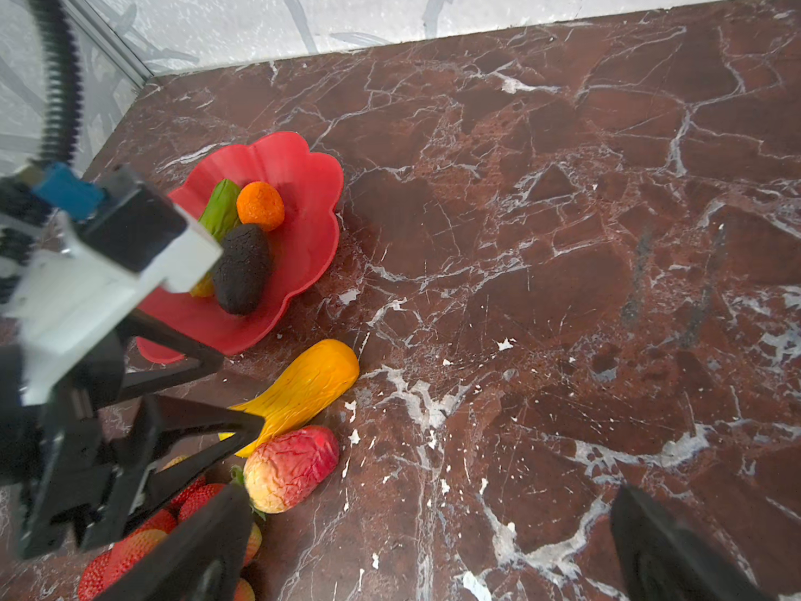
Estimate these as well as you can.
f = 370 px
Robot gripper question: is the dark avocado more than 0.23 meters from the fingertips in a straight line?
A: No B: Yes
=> B
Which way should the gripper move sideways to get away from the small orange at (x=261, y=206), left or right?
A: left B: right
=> B
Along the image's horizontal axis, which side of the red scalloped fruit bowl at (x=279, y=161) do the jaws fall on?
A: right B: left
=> A
